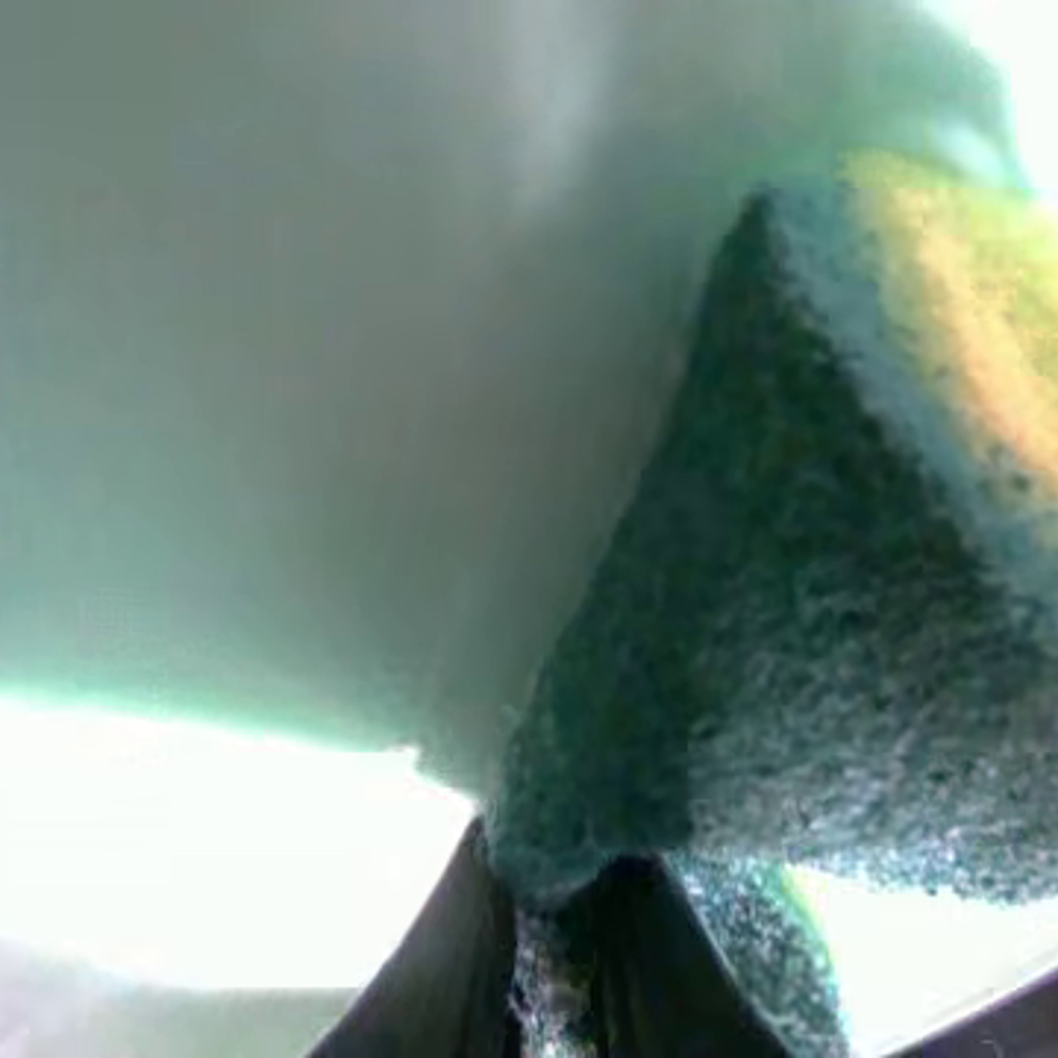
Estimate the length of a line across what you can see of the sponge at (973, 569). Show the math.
Actual size ~ 7.5 cm
Endpoints: (913, 885), (1042, 210)
Size in pixels = sqrt((1042 - 913)**2 + (885 - 210)**2) = 687 px
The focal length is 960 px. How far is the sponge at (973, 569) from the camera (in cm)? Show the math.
Depth = focal length * actual size / size in pixels = 960 * 7.5 / 687 = 10.5 cm
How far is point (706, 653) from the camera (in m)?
0.100
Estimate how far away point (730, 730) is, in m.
0.102
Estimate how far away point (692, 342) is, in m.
0.092
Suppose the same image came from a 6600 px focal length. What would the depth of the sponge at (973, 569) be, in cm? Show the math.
Depth = focal length * actual size / size in pixels = 6600 * 7.5 / 687 = 72.1 cm
